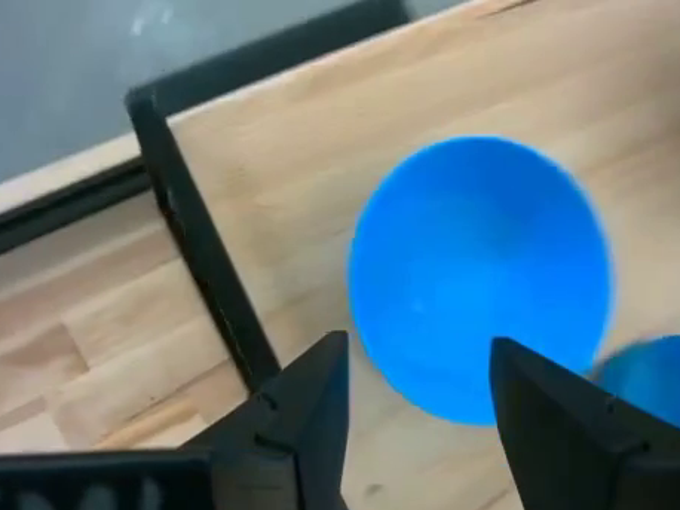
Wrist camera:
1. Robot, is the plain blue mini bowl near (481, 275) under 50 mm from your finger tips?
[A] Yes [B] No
[B]
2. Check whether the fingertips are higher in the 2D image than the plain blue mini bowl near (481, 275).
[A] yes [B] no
[B]
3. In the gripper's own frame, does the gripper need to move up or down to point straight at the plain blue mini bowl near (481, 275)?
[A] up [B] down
[B]
